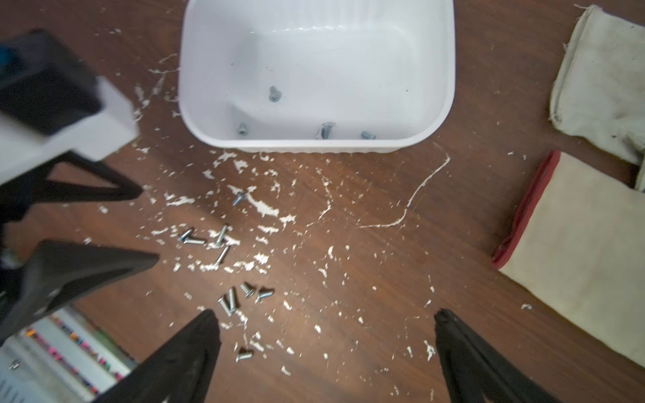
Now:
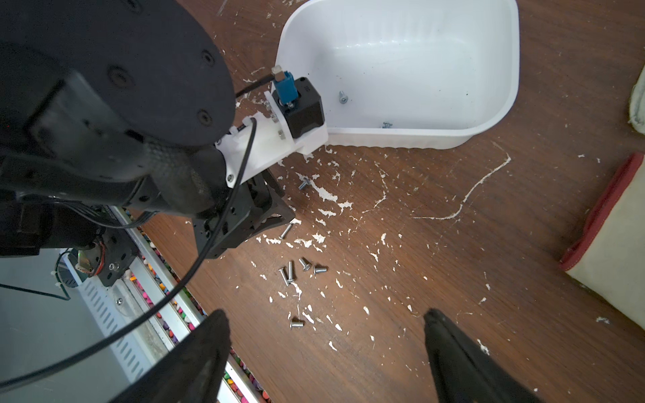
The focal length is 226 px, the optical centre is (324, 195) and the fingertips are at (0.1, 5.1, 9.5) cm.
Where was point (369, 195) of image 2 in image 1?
[312, 206]
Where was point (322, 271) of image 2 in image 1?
[267, 295]
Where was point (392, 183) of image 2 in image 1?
[336, 191]
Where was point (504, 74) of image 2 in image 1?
[441, 74]
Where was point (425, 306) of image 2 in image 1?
[375, 316]
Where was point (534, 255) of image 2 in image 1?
[472, 254]
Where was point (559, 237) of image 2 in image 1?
[492, 234]
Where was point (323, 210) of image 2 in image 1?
[264, 227]
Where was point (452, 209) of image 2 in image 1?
[397, 214]
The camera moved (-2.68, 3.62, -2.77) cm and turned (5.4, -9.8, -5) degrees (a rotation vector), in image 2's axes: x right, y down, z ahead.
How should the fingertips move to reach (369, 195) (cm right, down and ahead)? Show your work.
In image 1: (312, 206)
Lens distortion: small
Without the rotation = (312, 206) rotated by (-5.4, 9.8, 5) degrees = (349, 228)
Parallax in y = 228 − 195 = 33 px
Pixels from centre = 228 − 195 = 33 px
Depth = (focal length × move down − pixels from centre × move ahead) / parallax = (226 × 3.62 − 33 × (-2.77)) / 33 = (818.12 − (-91.41)) / 33 = 909.53 / 33 = 27.6 cm
Right of the camera = (x − centre x) × depth / focal length = (369 − 324) × 27.6 / 226 = 5.5 cm
Down from the camera = (y − centre y) × depth / focal length = (195 − 195) × 27.6 / 226 = 0.0 cm
Offset = (right, down, depth) − fingertips = (5.5, 0.0, 27.6) − (0.1, 5.1, 9.5) = (5.4, -5.1, 18.1) cm
If I closed now, would that point be between the fingertips? no
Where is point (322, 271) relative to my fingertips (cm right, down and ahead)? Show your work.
In image 1: (267, 295)
Lens distortion: small
Without the rotation = (267, 295) rotated by (-5.4, 9.8, 5) degrees = (296, 314)
Parallax in y = 314 − 271 = 43 px
Pixels from centre = 314 − 195 = 119 px
Depth = (focal length × move down − pixels from centre × move ahead) / parallax = (226 × 3.62 − 119 × (-2.77)) / 43 = (818.12 − (-329.63)) / 43 = 1147.75 / 43 = 26.7 cm
Right of the camera ≈ -0.2 cm
Down from the camera ≈ 8.4 cm
Offset = (right, down, depth) − fingertips = (-0.2, 8.4, 26.7) − (0.1, 5.1, 9.5) = (-0.3, 3.3, 17.2) cm
If I closed now, would that point be between the fingertips? no
